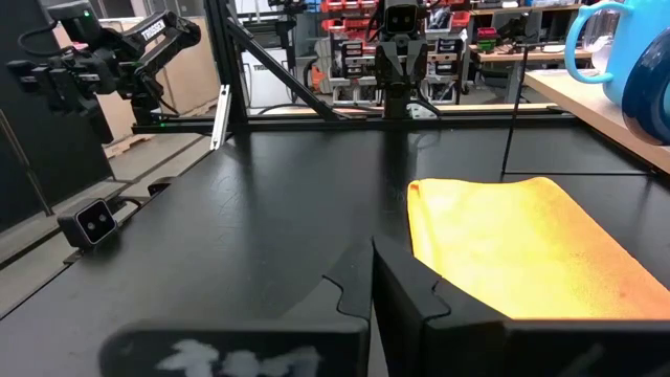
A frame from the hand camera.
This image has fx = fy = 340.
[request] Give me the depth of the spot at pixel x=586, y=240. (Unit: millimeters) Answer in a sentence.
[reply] In this image, the depth of the spot at pixel x=586, y=240 is roughly 350 mm.
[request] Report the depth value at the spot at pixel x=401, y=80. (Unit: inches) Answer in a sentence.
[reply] The z-distance from the camera to the spot at pixel x=401, y=80 is 21.0 in.
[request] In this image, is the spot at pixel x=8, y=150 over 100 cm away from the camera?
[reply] Yes.
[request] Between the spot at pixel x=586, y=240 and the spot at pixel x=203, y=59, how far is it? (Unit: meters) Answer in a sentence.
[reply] The Euclidean distance from the spot at pixel x=203, y=59 to the spot at pixel x=586, y=240 measures 4.207 m.
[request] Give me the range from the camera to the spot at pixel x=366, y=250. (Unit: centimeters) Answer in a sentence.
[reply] Looking through the camera, the spot at pixel x=366, y=250 is about 8.9 cm away.
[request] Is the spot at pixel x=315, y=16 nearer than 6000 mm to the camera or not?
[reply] Yes.
